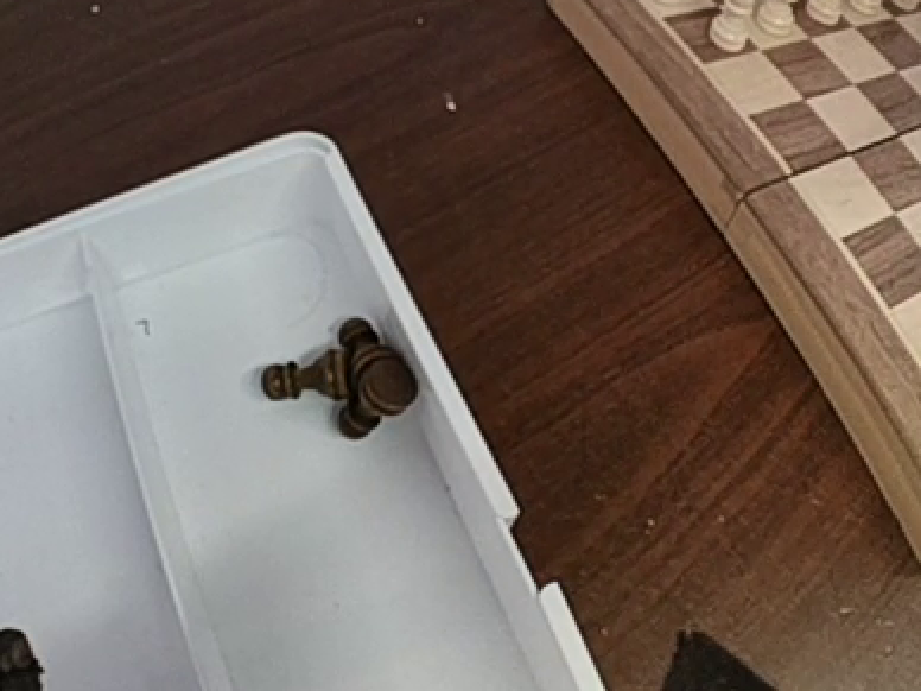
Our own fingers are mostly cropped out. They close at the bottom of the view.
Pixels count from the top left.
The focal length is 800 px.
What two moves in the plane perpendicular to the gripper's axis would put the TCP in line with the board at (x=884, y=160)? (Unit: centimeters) Aligning the claw with the board at (x=884, y=160) in the gripper's own frame takes 20.0 cm right and 2.2 cm up.
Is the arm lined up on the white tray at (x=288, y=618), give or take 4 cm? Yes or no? No.
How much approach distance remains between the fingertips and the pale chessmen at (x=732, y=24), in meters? The pale chessmen at (x=732, y=24) is 0.234 m ahead.
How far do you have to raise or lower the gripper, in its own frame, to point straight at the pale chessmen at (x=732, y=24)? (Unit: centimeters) You'd move 6.1 cm up.
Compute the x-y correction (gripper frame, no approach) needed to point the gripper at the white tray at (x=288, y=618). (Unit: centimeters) Move the gripper 1.7 cm left and 8.4 cm down.
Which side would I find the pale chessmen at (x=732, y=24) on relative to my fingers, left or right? I'm going with right.
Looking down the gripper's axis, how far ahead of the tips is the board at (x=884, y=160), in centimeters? Around 18.5 cm to go.
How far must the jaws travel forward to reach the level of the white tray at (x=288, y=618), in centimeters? It's 8.4 cm.
